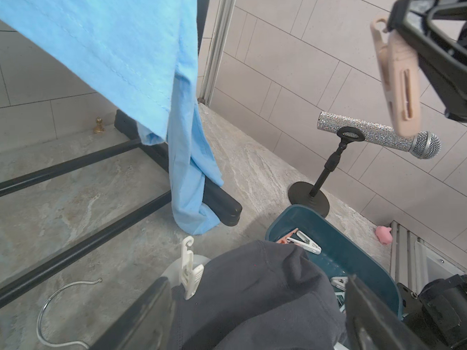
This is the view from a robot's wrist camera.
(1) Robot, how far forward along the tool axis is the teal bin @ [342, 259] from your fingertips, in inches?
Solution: 10.6
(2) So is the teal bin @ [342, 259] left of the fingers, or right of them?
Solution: right
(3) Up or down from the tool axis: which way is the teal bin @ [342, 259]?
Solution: down
